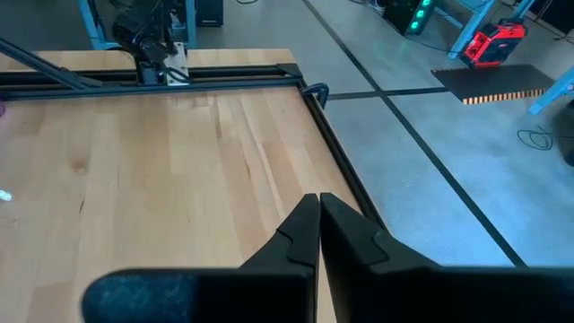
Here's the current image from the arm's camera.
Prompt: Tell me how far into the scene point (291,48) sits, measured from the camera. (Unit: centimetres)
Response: Roughly 265.7 cm

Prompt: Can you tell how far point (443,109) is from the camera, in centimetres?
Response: Roughly 237.6 cm

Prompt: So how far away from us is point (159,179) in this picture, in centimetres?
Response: Roughly 54.2 cm

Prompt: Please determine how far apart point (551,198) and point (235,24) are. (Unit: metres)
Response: Roughly 2.866 m

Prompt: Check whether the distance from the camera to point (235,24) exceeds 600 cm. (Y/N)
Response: N

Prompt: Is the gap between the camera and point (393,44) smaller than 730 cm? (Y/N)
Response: Y

